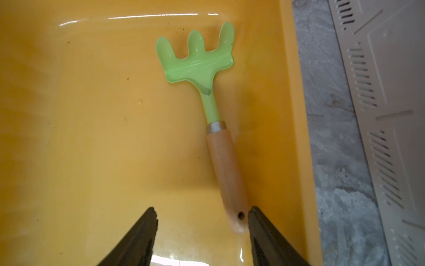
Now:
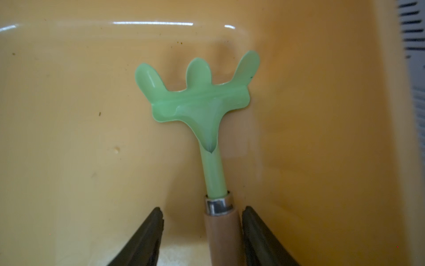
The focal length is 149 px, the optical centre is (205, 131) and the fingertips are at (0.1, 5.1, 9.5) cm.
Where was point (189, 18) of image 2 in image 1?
[187, 10]
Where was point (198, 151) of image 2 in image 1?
[199, 97]
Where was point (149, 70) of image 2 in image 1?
[165, 42]
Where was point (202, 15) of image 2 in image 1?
[196, 7]
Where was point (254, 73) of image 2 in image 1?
[232, 40]
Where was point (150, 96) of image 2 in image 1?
[164, 64]
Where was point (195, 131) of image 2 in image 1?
[196, 84]
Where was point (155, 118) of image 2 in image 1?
[168, 80]
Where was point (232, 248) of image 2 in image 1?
[226, 151]
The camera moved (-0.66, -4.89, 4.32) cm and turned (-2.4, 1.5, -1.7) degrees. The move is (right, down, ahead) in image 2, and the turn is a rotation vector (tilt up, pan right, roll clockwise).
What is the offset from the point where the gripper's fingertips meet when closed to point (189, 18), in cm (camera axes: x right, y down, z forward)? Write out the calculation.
In image 1: (187, 10)
Lens distortion: small, but non-square pixels can throw off triangulation
Estimated depth ≈ 11.0 cm
Right of the camera ≈ -1.2 cm
Down from the camera ≈ -7.8 cm
From the fingertips = (right, down, depth) − fingertips = (-1.2, -7.8, 11.0) − (0.1, 5.1, 9.5) = (-1.3, -12.9, 1.5) cm
Between the fingers? no
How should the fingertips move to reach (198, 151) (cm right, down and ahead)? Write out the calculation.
In image 1: (199, 97)
Lens distortion: small, but non-square pixels can throw off triangulation
Estimated depth ≈ 11.2 cm
Right of the camera = (x − centre x) × depth / focal length = (198 − 205) × 11.2 / 149 = -0.5 cm
Down from the camera = (y − centre y) × depth / focal length = (151 − 131) × 11.2 / 149 = 1.5 cm
From the fingertips = (right, down, depth) − fingertips = (-0.5, 1.5, 11.2) − (0.1, 5.1, 9.5) = (-0.6, -3.6, 1.7) cm
Between the fingers? no
